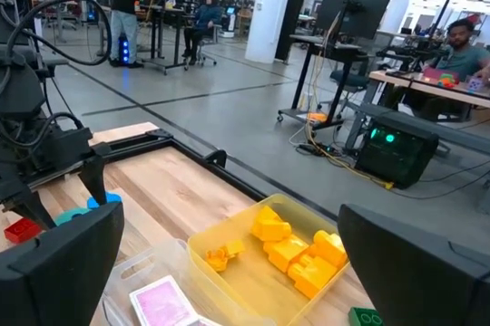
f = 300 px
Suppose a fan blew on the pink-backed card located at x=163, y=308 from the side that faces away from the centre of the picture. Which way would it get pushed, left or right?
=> right
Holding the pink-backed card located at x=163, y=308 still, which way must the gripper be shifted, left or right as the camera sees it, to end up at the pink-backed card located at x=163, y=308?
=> left
